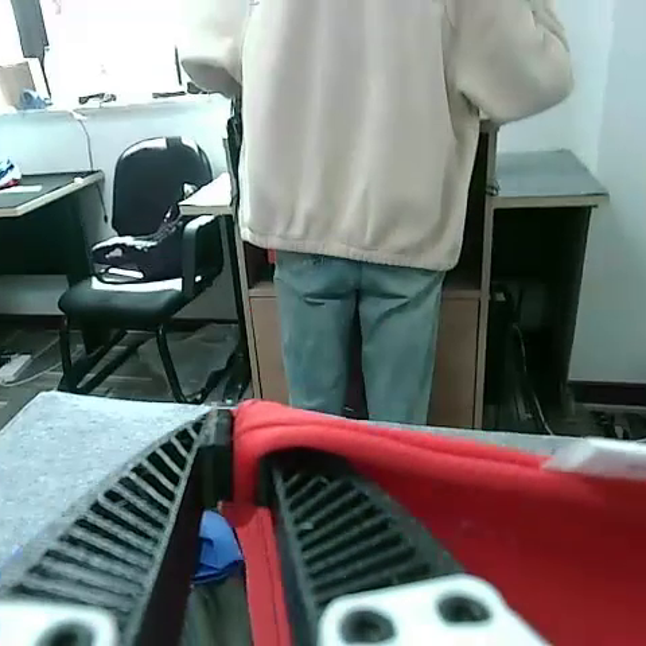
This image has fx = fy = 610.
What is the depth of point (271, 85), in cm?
101.5
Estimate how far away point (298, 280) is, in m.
1.162
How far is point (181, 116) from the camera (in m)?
2.144
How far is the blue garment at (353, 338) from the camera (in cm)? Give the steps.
Physical size ~ 30.4 cm
Edge pixels: (282, 330), (435, 348)
Size in the image = sqrt((435 - 282)**2 + (348 - 330)**2) = 154 px
Distance = focal length * physical size / size in the image = 610 * 30.4 / 154 = 120.4 cm
